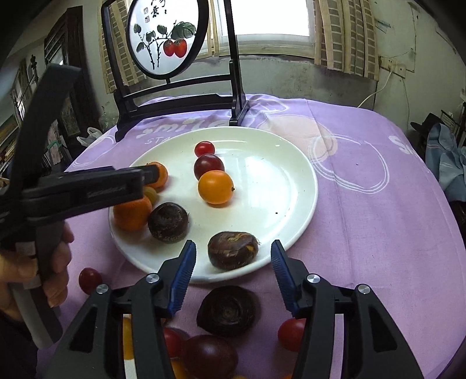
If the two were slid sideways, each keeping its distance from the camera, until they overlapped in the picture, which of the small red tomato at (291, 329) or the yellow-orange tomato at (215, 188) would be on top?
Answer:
the small red tomato
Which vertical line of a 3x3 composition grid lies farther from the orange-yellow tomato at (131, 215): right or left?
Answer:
right
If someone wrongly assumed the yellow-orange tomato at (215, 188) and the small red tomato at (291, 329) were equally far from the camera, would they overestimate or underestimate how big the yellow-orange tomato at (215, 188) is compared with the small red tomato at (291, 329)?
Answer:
underestimate
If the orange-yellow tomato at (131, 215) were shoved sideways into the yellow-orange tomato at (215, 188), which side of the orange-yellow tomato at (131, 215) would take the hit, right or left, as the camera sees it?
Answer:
right
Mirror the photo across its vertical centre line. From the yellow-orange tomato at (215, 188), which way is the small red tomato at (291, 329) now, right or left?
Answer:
left
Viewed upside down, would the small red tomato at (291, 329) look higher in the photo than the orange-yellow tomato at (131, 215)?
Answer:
yes
